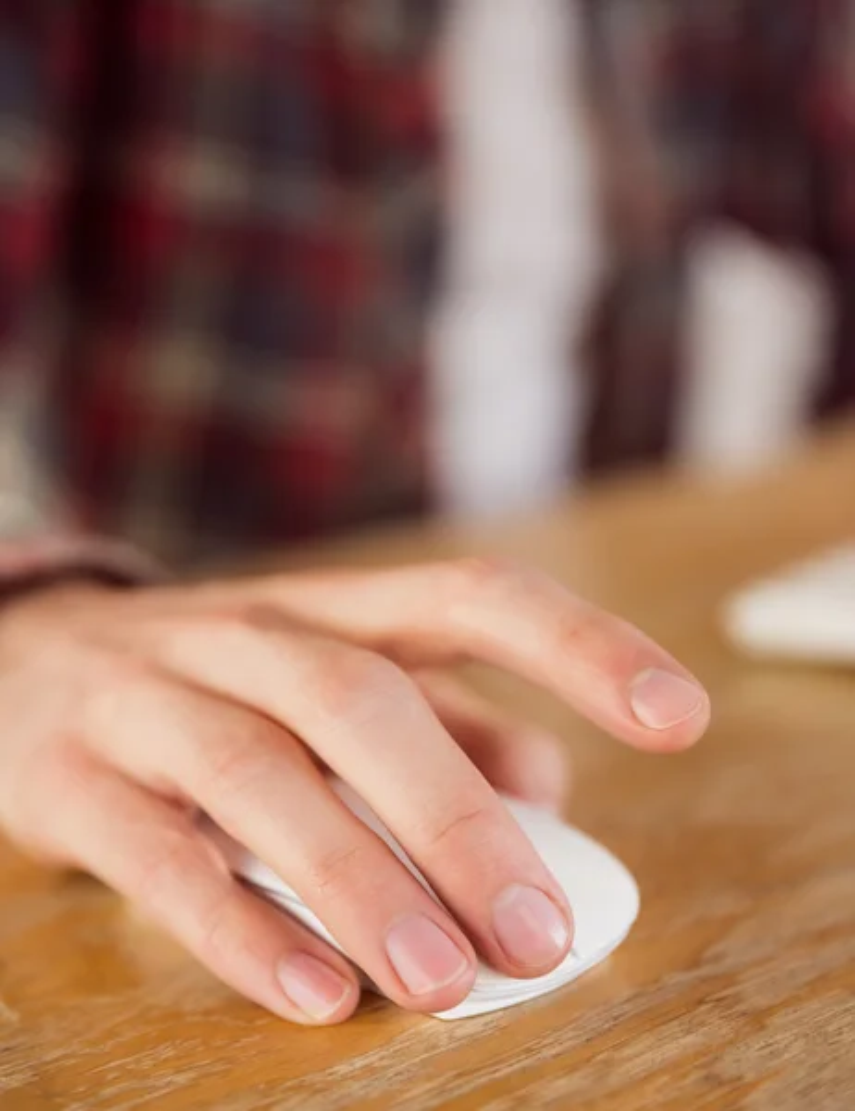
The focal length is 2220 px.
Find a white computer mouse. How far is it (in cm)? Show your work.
Position in the image: (557, 850)
Edges: (232, 869), (635, 917)
Size in pixels = √((635 − 232)² + (917 − 869)²) = 406 px
True size ≈ 7.8 cm
Depth = focal length × true size ÷ size in pixels = 2220 × 7.8 ÷ 406 = 42.7 cm
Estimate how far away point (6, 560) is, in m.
0.574
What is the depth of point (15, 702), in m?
0.502
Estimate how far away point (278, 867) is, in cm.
42.0
